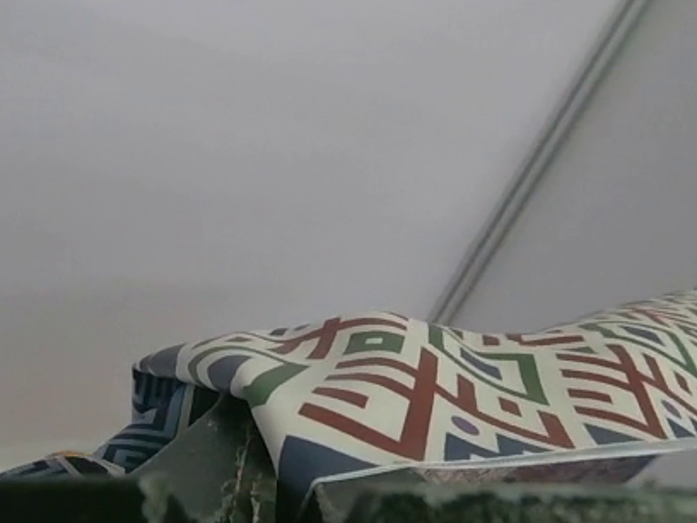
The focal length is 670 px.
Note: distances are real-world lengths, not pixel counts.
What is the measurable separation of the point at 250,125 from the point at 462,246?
0.458 meters

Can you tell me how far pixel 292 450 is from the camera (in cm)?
8.7

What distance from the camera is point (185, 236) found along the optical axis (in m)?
0.777

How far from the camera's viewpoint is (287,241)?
0.867 metres

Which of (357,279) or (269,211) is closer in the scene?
(269,211)

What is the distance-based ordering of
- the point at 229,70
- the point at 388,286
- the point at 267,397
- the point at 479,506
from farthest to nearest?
1. the point at 388,286
2. the point at 229,70
3. the point at 267,397
4. the point at 479,506

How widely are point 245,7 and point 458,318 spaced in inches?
25.13

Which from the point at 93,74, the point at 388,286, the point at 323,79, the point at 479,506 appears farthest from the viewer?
the point at 388,286

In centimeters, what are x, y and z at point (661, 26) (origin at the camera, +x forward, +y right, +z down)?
(89.4, 39.5, -29.8)

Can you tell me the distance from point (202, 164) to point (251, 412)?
66.0 centimetres

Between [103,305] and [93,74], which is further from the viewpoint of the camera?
[103,305]

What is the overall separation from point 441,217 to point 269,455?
3.056 ft

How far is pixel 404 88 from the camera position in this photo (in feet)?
2.686

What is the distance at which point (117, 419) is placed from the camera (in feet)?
2.923

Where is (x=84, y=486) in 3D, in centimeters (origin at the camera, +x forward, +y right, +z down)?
(3.2, -1.3, 1.1)

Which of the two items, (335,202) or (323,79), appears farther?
(335,202)

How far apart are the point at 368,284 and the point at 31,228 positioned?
49.7 centimetres

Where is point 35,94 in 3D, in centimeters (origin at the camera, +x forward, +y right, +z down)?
(59.2, -28.7, -15.3)

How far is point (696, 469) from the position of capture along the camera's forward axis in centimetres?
83.0

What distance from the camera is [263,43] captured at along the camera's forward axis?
2.252ft

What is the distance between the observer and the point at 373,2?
2.386 feet

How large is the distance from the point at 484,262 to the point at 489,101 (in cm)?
27.1

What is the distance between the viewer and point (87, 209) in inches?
27.07
